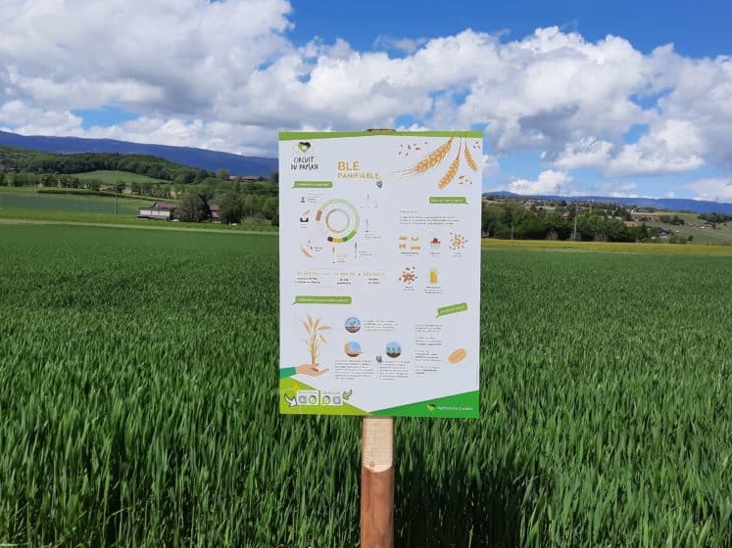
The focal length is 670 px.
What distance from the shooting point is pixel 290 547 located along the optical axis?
160 inches

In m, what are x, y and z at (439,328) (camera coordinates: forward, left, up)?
(3.51, -0.38, -0.28)

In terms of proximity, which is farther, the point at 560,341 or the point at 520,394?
the point at 560,341

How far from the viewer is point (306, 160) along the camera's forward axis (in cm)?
351

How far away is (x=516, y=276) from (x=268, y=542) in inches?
1155

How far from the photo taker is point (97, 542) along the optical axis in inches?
161

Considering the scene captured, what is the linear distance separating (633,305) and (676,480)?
662 inches

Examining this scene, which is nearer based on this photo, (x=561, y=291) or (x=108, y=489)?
(x=108, y=489)

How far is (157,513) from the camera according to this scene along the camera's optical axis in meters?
3.98

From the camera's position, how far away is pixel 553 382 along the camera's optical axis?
757 centimetres

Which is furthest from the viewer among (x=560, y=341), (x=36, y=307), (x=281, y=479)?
(x=36, y=307)

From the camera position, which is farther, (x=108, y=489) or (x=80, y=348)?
(x=80, y=348)

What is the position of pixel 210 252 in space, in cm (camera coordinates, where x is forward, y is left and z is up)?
(4280, 990, 135)

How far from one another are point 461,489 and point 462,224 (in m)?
1.84

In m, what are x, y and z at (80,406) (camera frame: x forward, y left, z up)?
(5.13, 2.16, -1.00)

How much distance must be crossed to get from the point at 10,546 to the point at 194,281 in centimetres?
1987

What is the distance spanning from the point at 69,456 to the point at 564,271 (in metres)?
35.8

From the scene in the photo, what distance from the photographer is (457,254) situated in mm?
3457

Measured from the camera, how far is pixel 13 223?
75.5 metres

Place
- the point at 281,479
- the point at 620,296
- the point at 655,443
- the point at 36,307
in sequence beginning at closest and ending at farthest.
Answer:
1. the point at 281,479
2. the point at 655,443
3. the point at 36,307
4. the point at 620,296

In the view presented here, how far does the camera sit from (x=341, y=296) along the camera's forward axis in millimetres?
3535

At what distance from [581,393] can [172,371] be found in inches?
168

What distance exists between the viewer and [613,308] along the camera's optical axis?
1884 cm
